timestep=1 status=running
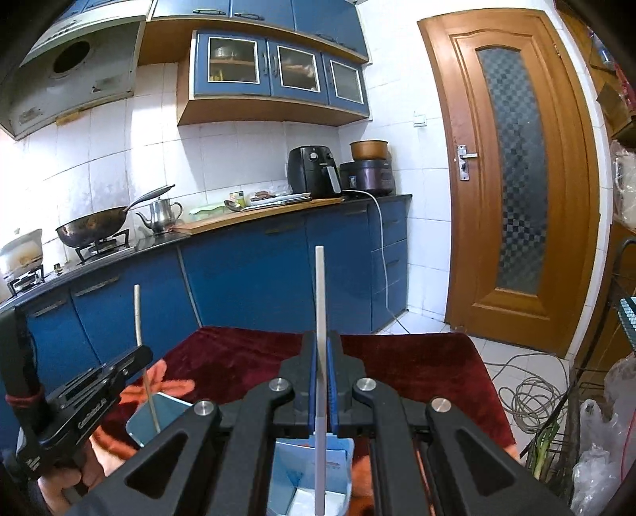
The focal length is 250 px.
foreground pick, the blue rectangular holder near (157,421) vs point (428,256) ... the blue rectangular holder near (157,421)
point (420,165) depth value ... 120.7 centimetres
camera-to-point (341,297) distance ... 111.5 centimetres
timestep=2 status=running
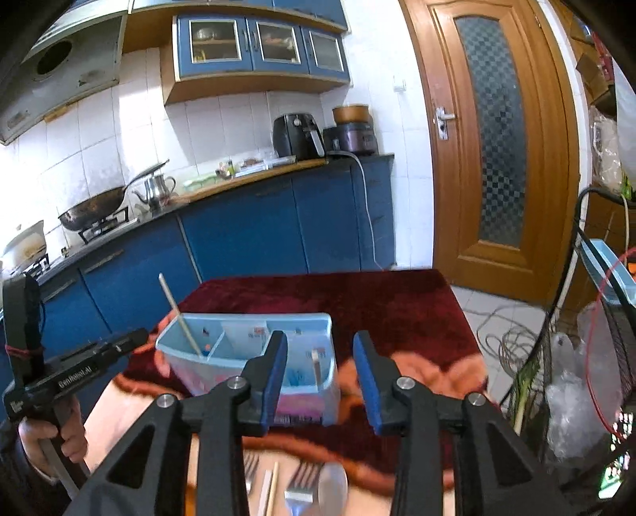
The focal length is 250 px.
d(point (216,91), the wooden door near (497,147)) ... 143.4 centimetres
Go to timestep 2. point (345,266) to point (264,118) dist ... 102.0 centimetres
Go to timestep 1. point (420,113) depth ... 106.1 centimetres
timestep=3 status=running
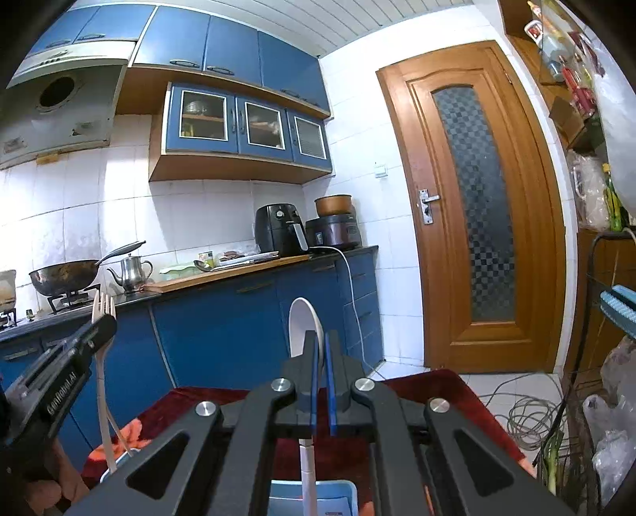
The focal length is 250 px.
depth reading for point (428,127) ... 101.5 centimetres
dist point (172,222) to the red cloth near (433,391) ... 124.2 centimetres
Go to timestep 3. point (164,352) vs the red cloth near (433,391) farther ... point (164,352)
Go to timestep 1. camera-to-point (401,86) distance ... 105.6 centimetres
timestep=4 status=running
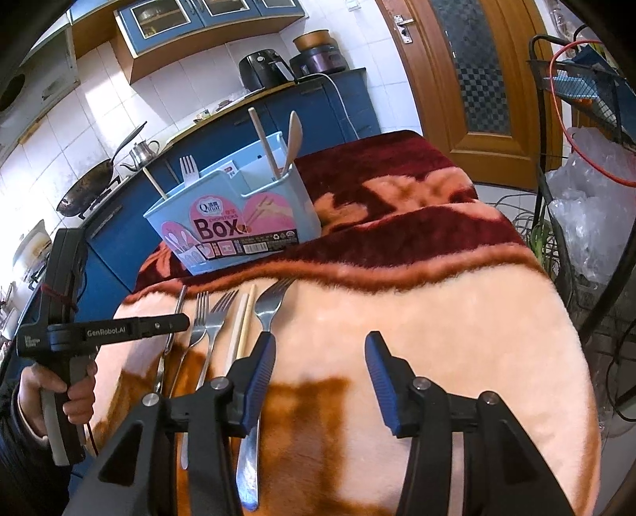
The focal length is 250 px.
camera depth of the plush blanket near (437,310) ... 13.9 centimetres
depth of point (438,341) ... 12.5 centimetres
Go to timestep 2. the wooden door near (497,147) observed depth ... 82.4 centimetres
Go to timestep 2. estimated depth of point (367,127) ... 120.4 centimetres
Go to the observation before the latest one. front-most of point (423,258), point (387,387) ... point (387,387)
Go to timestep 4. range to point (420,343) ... 12.9 centimetres
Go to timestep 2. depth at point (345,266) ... 130.8 centimetres
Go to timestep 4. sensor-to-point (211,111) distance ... 103.7 centimetres
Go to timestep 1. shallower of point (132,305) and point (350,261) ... point (132,305)
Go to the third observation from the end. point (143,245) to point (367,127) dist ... 127.3 centimetres
